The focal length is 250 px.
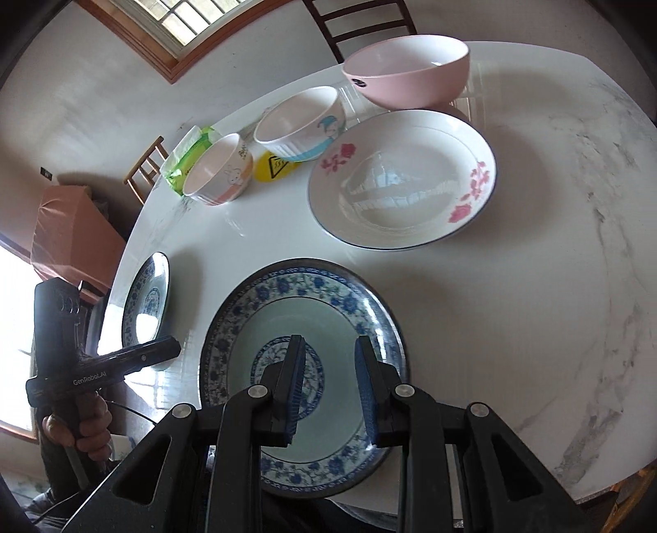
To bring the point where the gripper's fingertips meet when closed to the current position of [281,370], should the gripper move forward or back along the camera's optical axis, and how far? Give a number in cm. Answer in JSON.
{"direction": "back", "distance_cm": 3.8}

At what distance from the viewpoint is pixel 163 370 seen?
0.282 m

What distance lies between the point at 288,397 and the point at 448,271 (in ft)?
0.484

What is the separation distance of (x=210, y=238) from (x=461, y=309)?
322 millimetres

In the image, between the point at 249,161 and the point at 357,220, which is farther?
the point at 249,161

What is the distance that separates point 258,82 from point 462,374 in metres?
1.292

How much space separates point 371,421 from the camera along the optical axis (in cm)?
7.0

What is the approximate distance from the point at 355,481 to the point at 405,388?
102mm

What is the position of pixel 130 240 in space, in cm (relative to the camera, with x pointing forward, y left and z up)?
(56.8, 57.3, 11.0)

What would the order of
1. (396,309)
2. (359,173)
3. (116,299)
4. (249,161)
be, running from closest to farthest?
1. (396,309)
2. (359,173)
3. (249,161)
4. (116,299)

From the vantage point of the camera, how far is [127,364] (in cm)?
14.7

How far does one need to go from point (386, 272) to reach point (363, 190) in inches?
3.60

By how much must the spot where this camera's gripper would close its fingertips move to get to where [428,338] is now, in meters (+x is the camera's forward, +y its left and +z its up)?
(0.033, -0.069, -0.005)

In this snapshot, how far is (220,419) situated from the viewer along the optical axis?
6.8 cm

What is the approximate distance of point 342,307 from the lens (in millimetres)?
188

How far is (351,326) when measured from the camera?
7.14 inches

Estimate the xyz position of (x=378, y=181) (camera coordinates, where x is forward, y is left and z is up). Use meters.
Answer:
(0.233, -0.051, 0.096)

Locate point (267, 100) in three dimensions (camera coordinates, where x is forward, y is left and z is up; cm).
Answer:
(47.4, 13.9, 41.7)

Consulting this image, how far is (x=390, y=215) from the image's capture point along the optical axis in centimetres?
21.2

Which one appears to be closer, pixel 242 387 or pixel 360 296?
pixel 360 296

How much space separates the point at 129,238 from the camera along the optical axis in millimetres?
583

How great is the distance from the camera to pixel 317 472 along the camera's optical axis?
14.4 cm

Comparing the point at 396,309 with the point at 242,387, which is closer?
the point at 396,309

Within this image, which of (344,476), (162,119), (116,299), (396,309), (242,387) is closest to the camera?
(344,476)

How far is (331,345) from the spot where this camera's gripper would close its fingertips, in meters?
0.058

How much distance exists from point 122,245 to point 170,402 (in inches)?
86.61

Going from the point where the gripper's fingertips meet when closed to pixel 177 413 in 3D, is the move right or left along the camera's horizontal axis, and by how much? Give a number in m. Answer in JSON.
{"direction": "left", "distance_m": 0.049}
